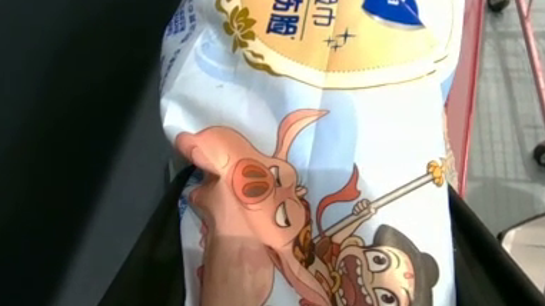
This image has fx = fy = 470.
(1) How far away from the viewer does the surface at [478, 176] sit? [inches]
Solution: About 43.1 in from the camera.
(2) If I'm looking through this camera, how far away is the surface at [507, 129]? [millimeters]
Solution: Its depth is about 1163 mm.
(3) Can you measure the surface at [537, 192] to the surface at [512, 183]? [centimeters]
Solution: 5.5 cm
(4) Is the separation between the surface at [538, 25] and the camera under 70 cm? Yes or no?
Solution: No
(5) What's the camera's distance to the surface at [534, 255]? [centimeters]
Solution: The camera is 81.7 cm from the surface at [534, 255].
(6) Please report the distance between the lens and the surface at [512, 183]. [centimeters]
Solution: Somewhere near 109.3 cm.
